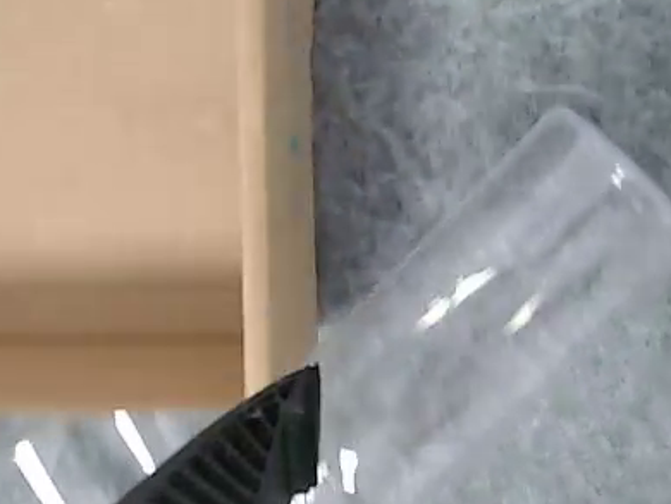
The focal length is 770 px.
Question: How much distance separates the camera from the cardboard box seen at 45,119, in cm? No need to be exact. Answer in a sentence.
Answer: The cardboard box seen at 45,119 sits 20 cm from the camera.

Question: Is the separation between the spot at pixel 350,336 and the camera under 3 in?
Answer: no

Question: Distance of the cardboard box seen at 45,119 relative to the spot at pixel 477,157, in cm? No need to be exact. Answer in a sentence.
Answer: In the real scene, the spot at pixel 477,157 and the cardboard box seen at 45,119 are separated by 10 cm, point to point.

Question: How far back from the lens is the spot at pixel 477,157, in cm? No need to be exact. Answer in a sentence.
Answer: The distance from the camera to the spot at pixel 477,157 is 18 cm.

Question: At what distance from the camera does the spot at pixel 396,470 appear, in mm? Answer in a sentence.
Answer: The spot at pixel 396,470 lies at roughly 193 mm from the camera.

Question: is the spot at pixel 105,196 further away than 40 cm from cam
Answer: no

